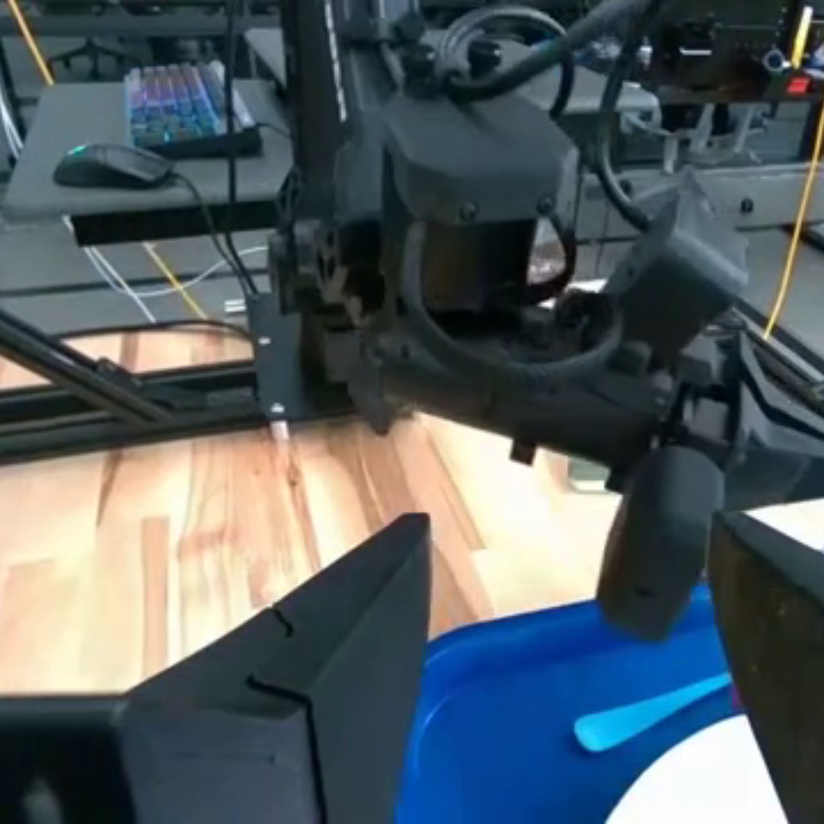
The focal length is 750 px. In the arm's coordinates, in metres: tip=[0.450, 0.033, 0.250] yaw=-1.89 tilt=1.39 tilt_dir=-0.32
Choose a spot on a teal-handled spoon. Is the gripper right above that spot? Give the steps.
Teal-handled spoon: pixel (653, 715)
Where the gripper would land: below the image
Error right in the image ~ 0.067 m
Error up in the image ~ 0.157 m
Image right, in the arm's axes = (cos(yaw), sin(yaw)) = (cos(-1.89), sin(-1.89)) = (-0.314, -0.949)
Image up, in the arm's axes = (-sin(yaw), cos(yaw)) = (0.949, -0.314)
Move = error right * image right + error up * image up = 0.067 * (-0.314, -0.949) + 0.157 * (0.949, -0.314) = (0.128, -0.113) m
Goal = tip + move = (0.450, 0.033) + (0.128, -0.113) = (0.578, -0.080) m
Distance to move = sqrt(0.128**2 + (-0.113)**2) = 0.171 m
Lined up (within 0.02 m)? 0.171 >= 0.02, so no
